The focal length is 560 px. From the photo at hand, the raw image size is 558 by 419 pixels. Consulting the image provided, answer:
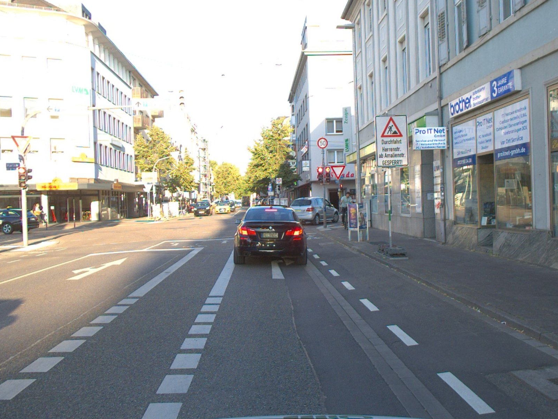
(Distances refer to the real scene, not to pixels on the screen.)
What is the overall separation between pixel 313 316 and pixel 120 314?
273 centimetres

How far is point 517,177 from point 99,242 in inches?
706

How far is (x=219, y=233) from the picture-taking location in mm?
28539

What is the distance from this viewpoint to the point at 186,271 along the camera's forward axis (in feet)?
42.9

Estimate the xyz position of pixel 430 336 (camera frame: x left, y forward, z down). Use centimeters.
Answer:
(-174, 641, 138)

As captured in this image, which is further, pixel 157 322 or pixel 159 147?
pixel 159 147

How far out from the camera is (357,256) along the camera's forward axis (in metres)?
15.4

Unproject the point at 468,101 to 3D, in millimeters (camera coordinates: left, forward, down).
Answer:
(-4808, 14091, -2603)

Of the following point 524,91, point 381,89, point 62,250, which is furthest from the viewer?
point 381,89

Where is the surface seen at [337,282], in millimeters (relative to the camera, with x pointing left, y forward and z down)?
(-1154, 11111, 1374)

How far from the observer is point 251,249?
13.5 meters

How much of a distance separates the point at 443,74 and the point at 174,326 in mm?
12198

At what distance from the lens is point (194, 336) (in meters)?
6.69

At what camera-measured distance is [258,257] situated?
1415 cm

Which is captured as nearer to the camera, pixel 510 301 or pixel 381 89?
pixel 510 301

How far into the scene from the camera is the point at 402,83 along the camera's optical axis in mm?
21468

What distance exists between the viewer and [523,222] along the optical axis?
1211 cm

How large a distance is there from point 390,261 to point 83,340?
8.04 metres

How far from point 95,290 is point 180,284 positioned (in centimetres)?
154

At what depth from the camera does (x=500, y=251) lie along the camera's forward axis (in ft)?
42.2

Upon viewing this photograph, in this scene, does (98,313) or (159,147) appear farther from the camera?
(159,147)

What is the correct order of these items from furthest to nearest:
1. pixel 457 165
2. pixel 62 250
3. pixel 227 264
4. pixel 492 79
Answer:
pixel 62 250 > pixel 457 165 > pixel 227 264 > pixel 492 79

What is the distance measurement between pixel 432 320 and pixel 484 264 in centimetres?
488
